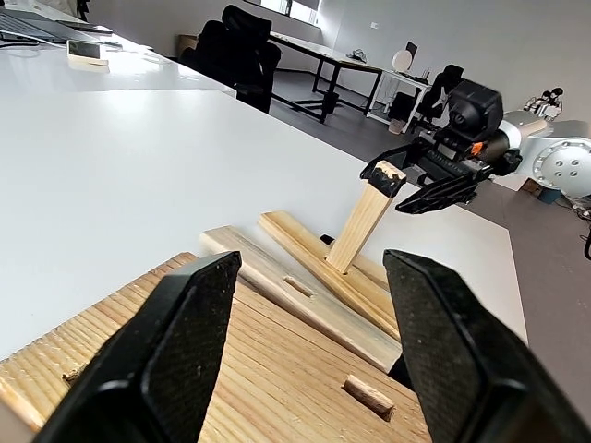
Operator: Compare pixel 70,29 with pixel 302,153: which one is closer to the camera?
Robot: pixel 302,153
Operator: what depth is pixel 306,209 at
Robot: about 416 millimeters
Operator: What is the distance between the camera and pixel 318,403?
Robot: about 176 millimeters
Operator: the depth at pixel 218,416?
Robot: about 156 millimeters
